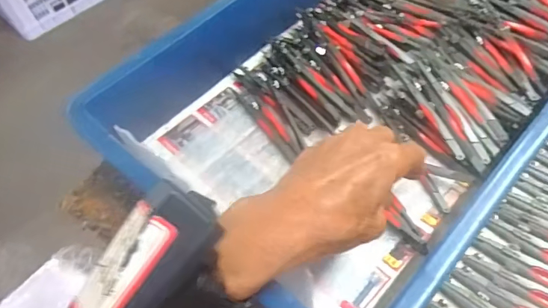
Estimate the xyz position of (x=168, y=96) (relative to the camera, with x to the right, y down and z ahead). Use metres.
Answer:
(-0.092, -0.051, 0.413)

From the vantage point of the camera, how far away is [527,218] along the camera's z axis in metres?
0.34

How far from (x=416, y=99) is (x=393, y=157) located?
145mm

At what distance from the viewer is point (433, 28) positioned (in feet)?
1.43

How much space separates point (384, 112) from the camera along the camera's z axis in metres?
0.40

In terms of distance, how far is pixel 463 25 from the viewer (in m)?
0.42

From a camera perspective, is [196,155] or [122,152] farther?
[196,155]

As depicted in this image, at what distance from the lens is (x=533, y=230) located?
1.082 feet

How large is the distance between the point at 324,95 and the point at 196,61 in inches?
4.73

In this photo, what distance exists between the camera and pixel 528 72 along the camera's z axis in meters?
0.38

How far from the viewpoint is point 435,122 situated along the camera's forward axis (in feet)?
1.22

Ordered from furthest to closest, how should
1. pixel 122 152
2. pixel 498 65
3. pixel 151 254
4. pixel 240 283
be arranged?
pixel 498 65 → pixel 122 152 → pixel 240 283 → pixel 151 254

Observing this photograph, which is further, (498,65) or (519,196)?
(498,65)

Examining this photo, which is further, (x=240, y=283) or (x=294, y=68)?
(x=294, y=68)

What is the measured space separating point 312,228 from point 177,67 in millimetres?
229

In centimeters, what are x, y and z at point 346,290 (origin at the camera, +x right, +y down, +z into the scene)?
(5.1, 9.5, 32.1)

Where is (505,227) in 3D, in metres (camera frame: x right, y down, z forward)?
(0.172, 0.054, 0.334)

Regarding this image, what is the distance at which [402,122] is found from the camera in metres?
0.39

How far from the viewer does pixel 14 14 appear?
1.43 metres

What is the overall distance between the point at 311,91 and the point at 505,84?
0.548 ft

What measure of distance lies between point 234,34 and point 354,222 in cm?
26.0

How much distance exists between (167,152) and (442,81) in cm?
24.4

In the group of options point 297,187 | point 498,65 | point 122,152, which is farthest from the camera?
point 498,65
